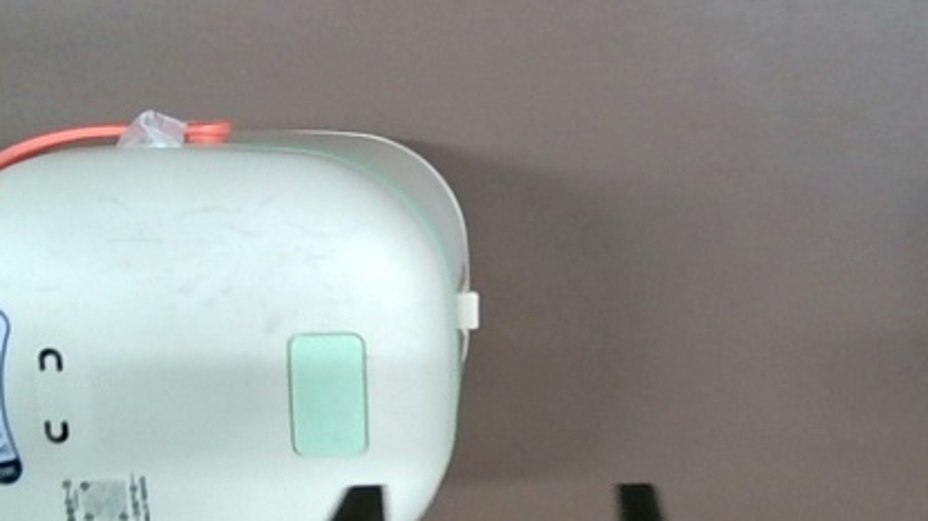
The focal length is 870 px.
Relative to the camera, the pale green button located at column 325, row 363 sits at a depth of 29.3 cm.
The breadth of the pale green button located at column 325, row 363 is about 2.5 cm.
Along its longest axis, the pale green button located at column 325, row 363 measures 4.4 cm.
